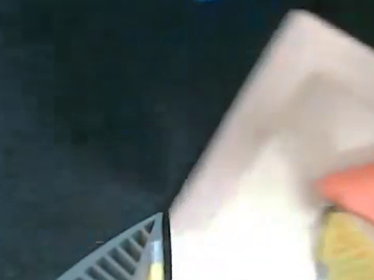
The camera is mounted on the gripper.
Distance of the wooden tray at [230, 136] from camera < 0.2 metres?
A: Yes
B: No
A
If I'm looking through this camera, how far away is the spot at [46, 23]?
A: 0.051 metres
B: 0.231 metres
C: 0.024 metres
D: 0.108 metres
D
What's the distance to the spot at [257, 237] from the camera position?
A: 0.655 metres
B: 0.136 metres
C: 0.299 metres
B
What's the distance from my viewpoint to the spot at [290, 157]?
A: 0.125 metres
B: 0.273 metres
A
depth of the spot at [85, 95]
A: 0.114 metres
B: 0.221 metres
A
Check: the spot at [261, 55] nearer than 0.2 metres to camera?
A: Yes
B: No
A
